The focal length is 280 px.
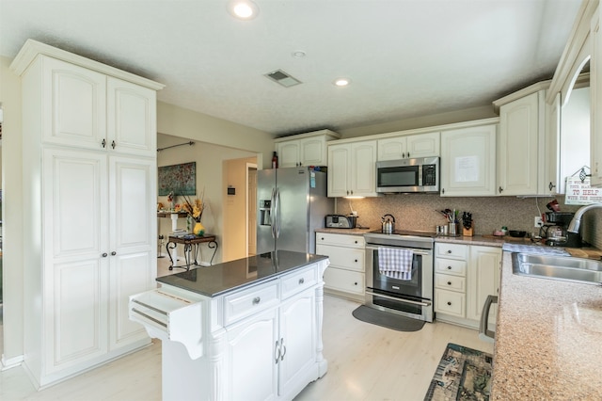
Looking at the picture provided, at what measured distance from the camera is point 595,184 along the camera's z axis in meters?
1.28

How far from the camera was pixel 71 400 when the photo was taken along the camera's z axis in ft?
6.09

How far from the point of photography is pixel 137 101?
95.3 inches

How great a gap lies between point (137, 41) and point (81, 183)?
1.13 m

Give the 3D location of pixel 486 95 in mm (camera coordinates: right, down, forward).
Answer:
(1961, -1107, 2949)

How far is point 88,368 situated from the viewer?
2.18m

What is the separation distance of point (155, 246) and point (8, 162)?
4.10ft

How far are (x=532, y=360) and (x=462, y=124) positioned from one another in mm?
2948

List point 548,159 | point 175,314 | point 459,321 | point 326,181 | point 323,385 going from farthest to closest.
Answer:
point 326,181, point 459,321, point 548,159, point 323,385, point 175,314

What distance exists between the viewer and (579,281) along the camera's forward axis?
4.81ft

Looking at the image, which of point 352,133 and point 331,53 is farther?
point 352,133

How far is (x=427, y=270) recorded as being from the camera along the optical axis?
10.2 ft

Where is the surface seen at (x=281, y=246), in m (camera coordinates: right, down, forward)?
(-0.28, 0.67, 4.07)

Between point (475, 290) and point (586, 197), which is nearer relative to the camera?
point (586, 197)

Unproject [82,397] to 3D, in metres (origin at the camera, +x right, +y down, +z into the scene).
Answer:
(-1.48, 1.33, 1.89)

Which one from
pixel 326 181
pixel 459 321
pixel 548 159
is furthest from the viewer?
pixel 326 181

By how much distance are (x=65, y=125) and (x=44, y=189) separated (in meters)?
0.48

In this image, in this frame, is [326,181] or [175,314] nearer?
[175,314]

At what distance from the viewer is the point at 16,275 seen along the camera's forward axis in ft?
7.27

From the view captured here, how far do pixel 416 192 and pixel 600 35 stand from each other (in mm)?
2328

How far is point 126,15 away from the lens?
1.70 meters

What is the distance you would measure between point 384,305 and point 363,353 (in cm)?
108

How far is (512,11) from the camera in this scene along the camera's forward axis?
165 centimetres
